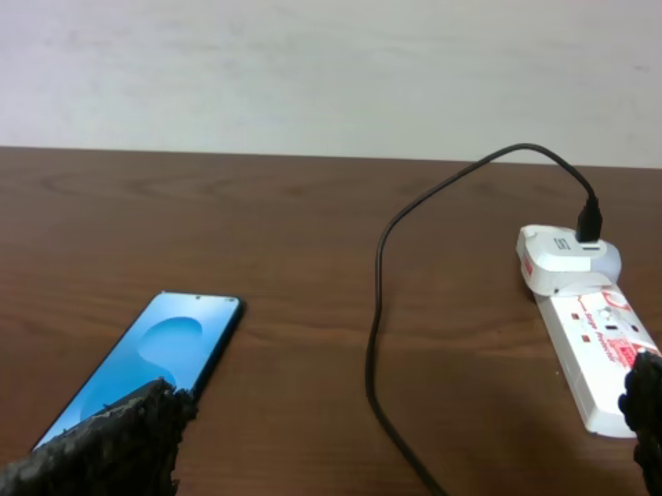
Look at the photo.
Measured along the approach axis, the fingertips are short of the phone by 190mm.
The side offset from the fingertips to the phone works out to 156mm to the left.
